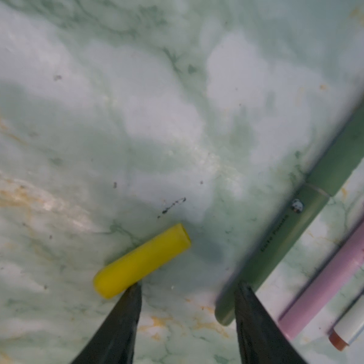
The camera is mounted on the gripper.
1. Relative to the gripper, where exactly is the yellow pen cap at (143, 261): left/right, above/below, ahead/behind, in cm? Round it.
left by 2; up by 2; forward by 0
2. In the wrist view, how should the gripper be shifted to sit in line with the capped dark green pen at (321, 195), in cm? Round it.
right by 6; up by 4
